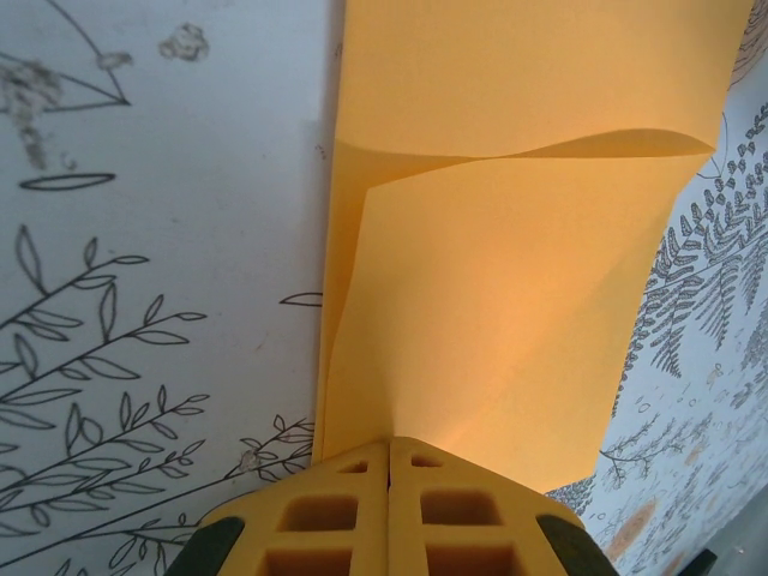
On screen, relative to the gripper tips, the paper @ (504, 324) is higher.
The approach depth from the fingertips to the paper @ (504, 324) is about 0.6 inches.
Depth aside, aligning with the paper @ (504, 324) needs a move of 0.9 inches right and 0.9 inches up.
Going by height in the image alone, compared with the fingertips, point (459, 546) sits lower.
